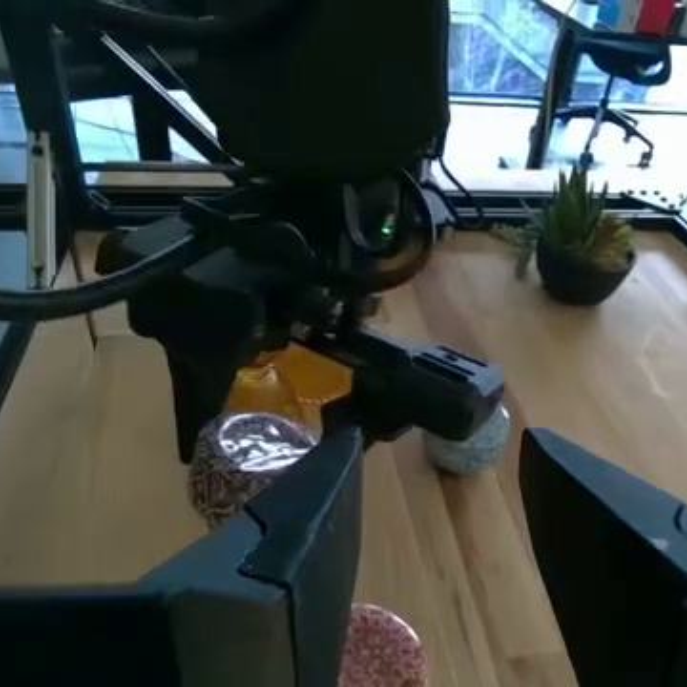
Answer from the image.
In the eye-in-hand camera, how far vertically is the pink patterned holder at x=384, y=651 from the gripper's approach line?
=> 6.4 inches down
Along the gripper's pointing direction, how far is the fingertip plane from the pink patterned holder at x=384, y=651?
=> 4.2 inches
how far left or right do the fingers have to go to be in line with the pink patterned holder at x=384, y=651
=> 0.6 inches to the left
